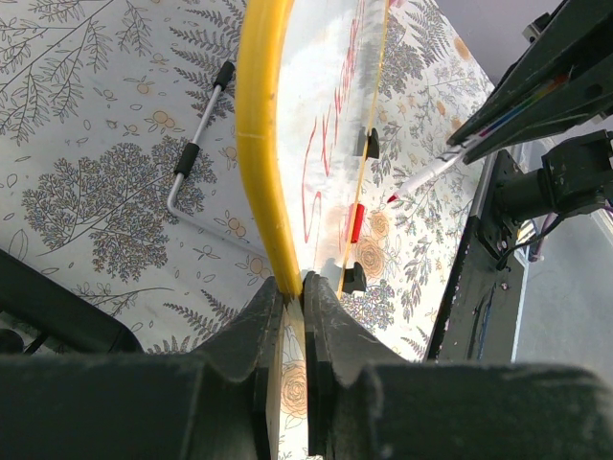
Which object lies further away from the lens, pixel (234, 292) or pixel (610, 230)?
pixel (610, 230)
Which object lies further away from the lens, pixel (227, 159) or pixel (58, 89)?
pixel (227, 159)
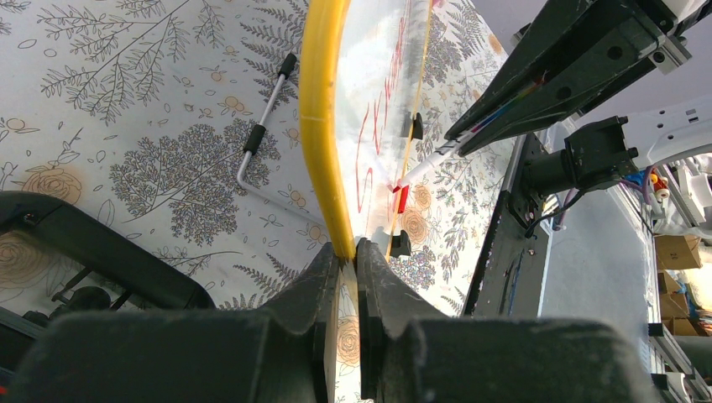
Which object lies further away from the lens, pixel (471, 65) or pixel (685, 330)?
pixel (685, 330)
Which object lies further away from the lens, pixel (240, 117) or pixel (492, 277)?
pixel (492, 277)
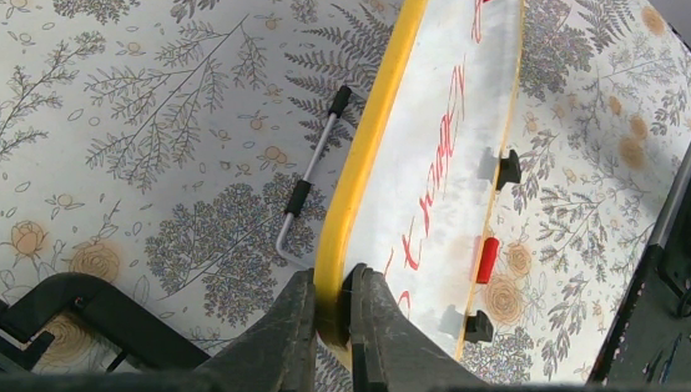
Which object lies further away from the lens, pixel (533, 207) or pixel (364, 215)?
pixel (533, 207)
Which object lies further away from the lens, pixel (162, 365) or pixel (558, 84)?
pixel (558, 84)
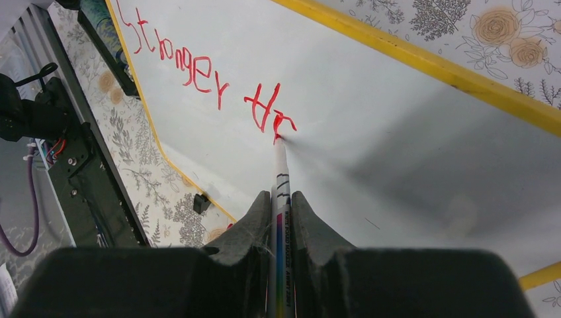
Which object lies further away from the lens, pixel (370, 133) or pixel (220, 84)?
pixel (220, 84)
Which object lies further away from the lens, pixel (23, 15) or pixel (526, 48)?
pixel (23, 15)
